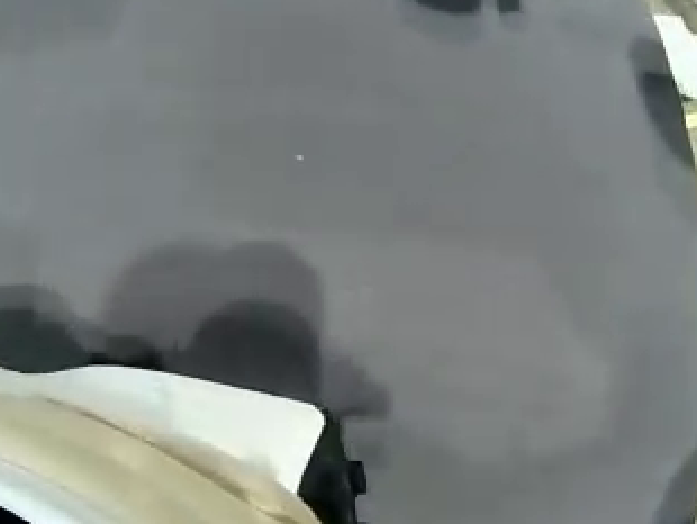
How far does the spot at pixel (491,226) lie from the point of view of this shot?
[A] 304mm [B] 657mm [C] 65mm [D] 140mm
[A] 304mm

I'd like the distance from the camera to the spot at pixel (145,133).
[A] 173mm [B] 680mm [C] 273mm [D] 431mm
[C] 273mm

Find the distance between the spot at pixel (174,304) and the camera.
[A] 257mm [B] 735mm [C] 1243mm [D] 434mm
[A] 257mm

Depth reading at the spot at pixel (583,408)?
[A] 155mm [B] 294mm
[B] 294mm

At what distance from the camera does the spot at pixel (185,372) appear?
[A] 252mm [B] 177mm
[A] 252mm

